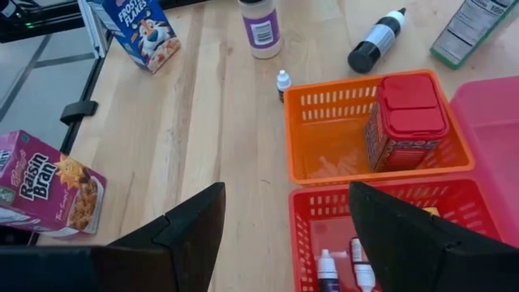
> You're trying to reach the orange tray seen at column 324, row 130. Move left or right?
right
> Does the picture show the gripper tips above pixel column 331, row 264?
yes
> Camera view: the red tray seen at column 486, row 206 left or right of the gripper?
right
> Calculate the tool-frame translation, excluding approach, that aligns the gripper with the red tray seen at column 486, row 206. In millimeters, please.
156 right / 53 down
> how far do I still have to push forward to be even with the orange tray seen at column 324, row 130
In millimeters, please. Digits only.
207
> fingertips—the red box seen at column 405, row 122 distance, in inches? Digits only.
6.0
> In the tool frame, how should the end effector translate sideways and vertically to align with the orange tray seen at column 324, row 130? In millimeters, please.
64 right / 36 down
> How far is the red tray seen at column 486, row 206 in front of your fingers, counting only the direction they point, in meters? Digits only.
0.070
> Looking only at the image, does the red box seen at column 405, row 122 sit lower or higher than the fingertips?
higher
